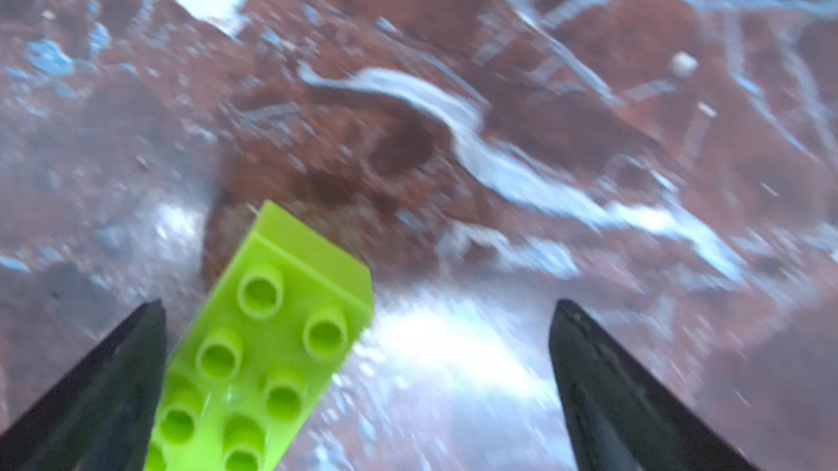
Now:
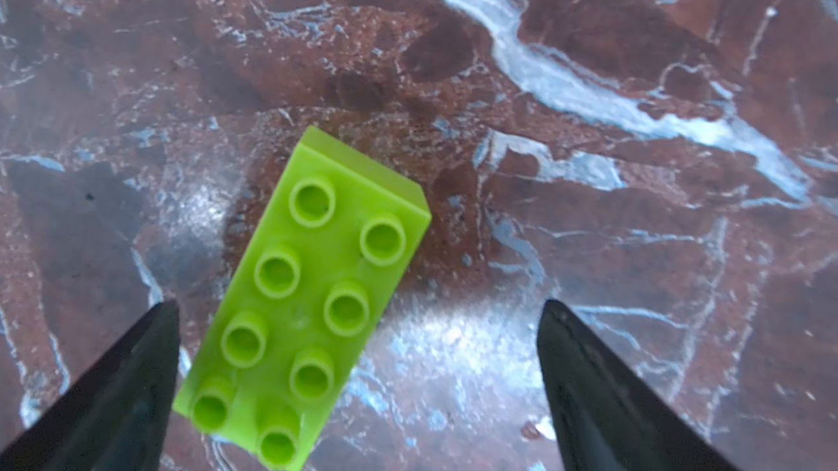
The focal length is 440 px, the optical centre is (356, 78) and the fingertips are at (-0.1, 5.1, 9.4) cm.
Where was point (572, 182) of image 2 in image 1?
[530, 269]
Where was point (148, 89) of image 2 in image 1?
[114, 188]
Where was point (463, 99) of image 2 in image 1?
[426, 193]
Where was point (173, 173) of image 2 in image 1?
[140, 270]
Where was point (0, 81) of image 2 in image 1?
out of view
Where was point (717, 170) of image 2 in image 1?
[661, 254]
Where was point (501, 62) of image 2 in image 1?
[462, 158]
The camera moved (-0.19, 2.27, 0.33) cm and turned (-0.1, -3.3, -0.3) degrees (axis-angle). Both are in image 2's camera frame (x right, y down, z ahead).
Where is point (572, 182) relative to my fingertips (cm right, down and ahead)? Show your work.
In image 1: (530, 269)
Lens distortion: small
With the camera's turn undone = (530, 269) rotated by (0.1, 3.3, 0.3) degrees = (559, 274)
Disparity in y = 274 − 182 = 92 px
Pixels from centre = 274 − 78 = 196 px
Depth = (focal length × move down − pixels from centre × move ahead) ÷ disparity = (440 × 2.27 − 196 × 0.33) ÷ 92 = (998.8 − 64.68) ÷ 92 = 934.12 ÷ 92 = 10.2 cm
Right of the camera ≈ 5.0 cm
Down from the camera ≈ 2.2 cm
Offset = (right, down, depth) − fingertips = (5.0, 2.2, 10.2) − (-0.1, 5.1, 9.4) = (5.1, -2.9, 0.8) cm
Would the fingertips close on that exact spot? no
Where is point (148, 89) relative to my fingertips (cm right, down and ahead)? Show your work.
In image 1: (114, 188)
Lens distortion: small
With the camera's turn undone = (114, 188) rotated by (0.1, 3.3, 0.3) degrees = (146, 183)
Disparity in y = 183 − 89 = 94 px
Pixels from centre = 183 − 78 = 105 px
Depth = (focal length × move down − pixels from centre × move ahead) ÷ disparity = (440 × 2.27 − 105 × 0.33) ÷ 94 = (998.8 − 34.65) ÷ 94 = 964.15 ÷ 94 = 10.3 cm
Right of the camera = (x − centre x) × depth ÷ focal length = (148 − 356) × 10.3 ÷ 440 = -4.9 cm
Down from the camera = (y − centre y) × depth ÷ focal length = (89 − 78) × 10.3 ÷ 440 = 0.3 cm
Offset = (right, down, depth) − fingertips = (-4.9, 0.3, 10.3) − (-0.1, 5.1, 9.4) = (-4.8, -4.8, 0.9) cm
Would the fingertips close on that exact spot? no
